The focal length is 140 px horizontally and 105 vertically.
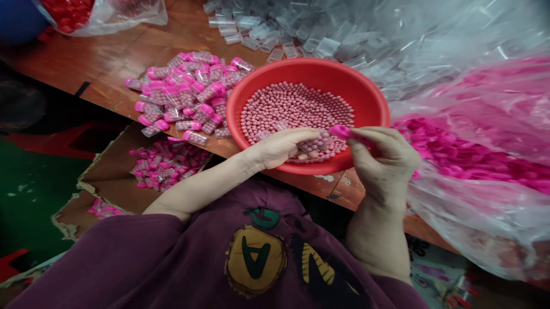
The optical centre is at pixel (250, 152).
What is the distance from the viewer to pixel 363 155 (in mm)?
198

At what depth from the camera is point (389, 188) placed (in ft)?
0.614

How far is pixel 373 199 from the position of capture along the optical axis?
214 millimetres

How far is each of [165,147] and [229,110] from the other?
0.605 m

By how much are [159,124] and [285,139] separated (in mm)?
358

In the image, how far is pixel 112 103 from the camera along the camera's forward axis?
15.80 inches

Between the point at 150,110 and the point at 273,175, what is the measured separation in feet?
1.383

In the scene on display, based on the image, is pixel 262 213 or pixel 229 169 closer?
pixel 229 169

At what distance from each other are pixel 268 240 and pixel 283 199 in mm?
171

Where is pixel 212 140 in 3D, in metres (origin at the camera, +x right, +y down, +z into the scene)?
(-0.106, -0.043, 0.381)

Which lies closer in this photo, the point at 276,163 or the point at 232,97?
the point at 276,163

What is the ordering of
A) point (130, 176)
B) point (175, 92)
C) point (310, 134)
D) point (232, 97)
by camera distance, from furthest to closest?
point (130, 176) > point (175, 92) > point (232, 97) > point (310, 134)

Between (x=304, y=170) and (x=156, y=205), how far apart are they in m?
0.289

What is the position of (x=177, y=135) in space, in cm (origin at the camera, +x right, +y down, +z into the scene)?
(-20.7, -6.2, 38.9)

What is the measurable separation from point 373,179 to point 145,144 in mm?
865

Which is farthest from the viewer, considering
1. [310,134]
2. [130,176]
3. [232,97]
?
[130,176]

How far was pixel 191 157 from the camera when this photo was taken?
0.732 metres

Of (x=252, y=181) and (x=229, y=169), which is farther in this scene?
(x=252, y=181)

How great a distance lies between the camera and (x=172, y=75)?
359mm

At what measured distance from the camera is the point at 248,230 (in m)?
0.202

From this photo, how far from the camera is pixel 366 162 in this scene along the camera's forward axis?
19.4 centimetres

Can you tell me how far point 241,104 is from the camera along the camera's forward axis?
319 millimetres

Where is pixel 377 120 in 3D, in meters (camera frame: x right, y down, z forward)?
(0.270, -0.088, 0.286)
